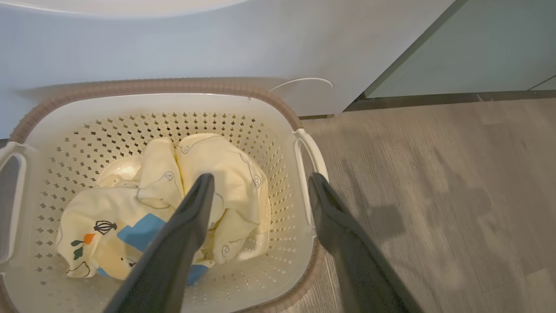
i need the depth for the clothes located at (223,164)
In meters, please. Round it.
0.28 m
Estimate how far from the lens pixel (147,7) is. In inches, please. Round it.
7 in
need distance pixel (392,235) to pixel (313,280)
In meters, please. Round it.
0.26 m
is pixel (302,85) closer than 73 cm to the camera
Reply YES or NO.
YES
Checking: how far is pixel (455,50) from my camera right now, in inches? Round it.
12 in
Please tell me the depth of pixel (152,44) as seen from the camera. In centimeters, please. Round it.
21 cm
